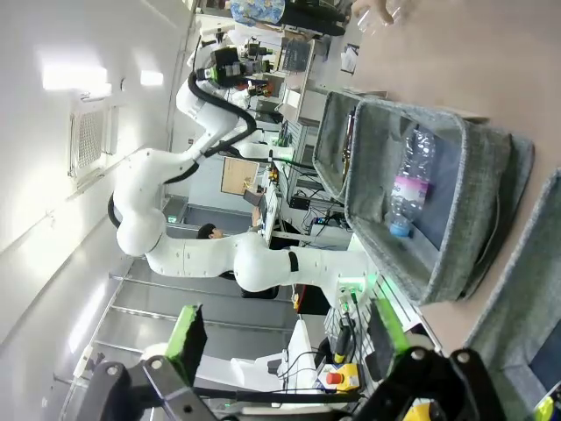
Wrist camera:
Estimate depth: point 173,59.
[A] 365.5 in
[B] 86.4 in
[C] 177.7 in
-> C
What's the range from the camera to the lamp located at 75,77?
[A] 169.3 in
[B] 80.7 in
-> B
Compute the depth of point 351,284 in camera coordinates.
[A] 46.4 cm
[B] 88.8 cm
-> B
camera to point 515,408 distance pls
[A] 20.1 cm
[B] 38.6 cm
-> A
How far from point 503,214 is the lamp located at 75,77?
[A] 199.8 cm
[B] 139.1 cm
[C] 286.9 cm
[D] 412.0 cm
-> C
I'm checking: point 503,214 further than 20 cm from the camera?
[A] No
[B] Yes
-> B
